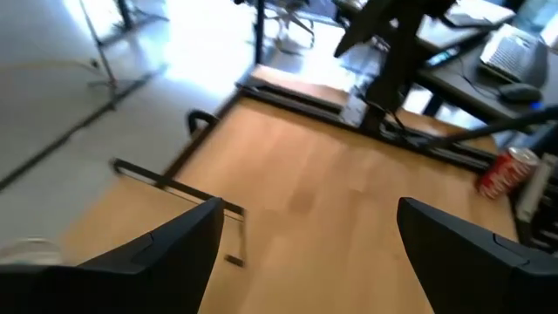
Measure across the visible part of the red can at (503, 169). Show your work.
Actual size ≈ 6.3 cm
Edges: (495, 161), (517, 183)
Size in pixels = sqrt((517 - 495)^2 + (183 - 161)^2) = 31 px
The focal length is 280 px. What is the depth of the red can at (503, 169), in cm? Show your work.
Depth = focal length * actual size / size in pixels = 280 * 6.3 / 31 = 56.9 cm
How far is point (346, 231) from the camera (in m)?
0.555
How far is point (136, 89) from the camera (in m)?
2.142
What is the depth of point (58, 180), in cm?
151.8
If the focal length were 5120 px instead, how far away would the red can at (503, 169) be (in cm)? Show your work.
Depth = focal length * actual size / size in pixels = 5120 * 6.3 / 31 = 1040.5 cm
